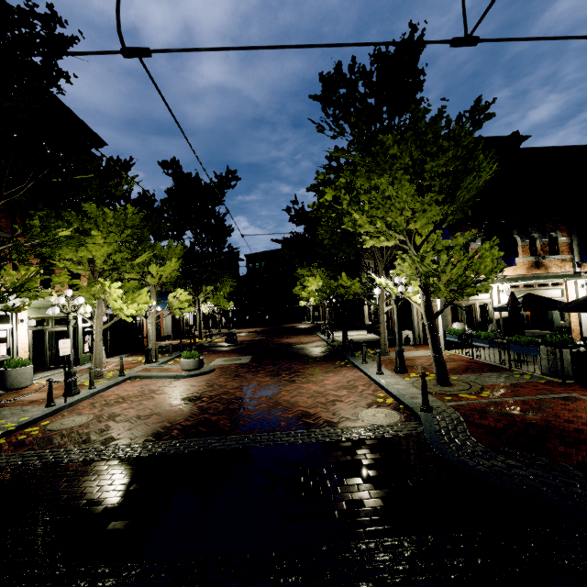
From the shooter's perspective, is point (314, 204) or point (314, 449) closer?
point (314, 449)

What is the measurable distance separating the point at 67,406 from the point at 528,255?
806 inches

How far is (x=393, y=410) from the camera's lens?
7277 mm

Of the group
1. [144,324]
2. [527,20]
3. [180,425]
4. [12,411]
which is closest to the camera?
[180,425]

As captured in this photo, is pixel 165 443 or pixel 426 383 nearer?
pixel 165 443

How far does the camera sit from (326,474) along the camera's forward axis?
4.70m

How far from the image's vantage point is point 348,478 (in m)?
4.56

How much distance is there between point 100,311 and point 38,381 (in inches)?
170

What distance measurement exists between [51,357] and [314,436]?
16263mm

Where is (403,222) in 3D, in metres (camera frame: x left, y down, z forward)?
(-2.99, -1.94, 8.00)

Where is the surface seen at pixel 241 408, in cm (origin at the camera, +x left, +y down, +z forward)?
(144, 320, 816)

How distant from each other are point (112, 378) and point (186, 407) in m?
6.27

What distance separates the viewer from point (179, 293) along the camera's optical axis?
720 inches

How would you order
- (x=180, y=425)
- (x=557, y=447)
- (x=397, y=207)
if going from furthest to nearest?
(x=397, y=207), (x=180, y=425), (x=557, y=447)

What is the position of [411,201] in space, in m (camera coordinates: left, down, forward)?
(-3.01, -2.36, 7.50)

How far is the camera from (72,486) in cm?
481

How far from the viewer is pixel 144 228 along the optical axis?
45.5 ft

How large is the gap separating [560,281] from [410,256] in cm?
1323

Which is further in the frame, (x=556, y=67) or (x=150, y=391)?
(x=556, y=67)

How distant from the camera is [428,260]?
30.3 ft

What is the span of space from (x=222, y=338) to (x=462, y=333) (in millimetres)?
22615

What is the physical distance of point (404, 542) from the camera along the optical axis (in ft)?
10.8

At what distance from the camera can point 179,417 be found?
25.4ft
